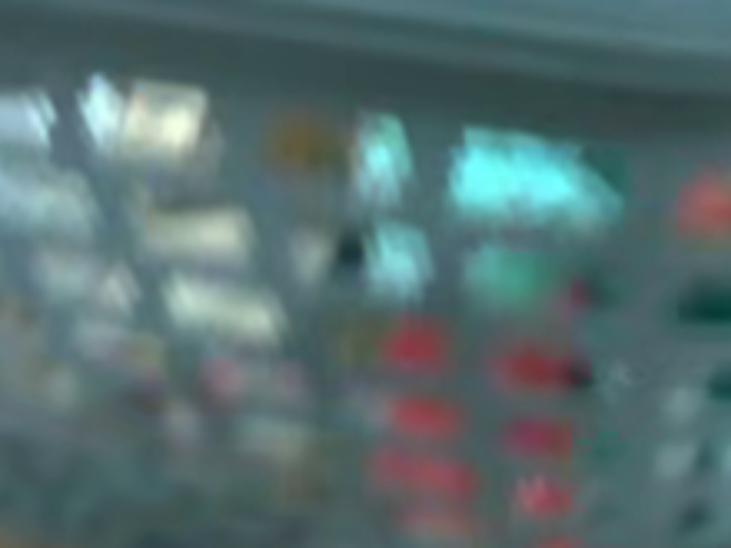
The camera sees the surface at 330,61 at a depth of six inches.
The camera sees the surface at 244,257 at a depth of nine inches.
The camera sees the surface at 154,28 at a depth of seven inches.
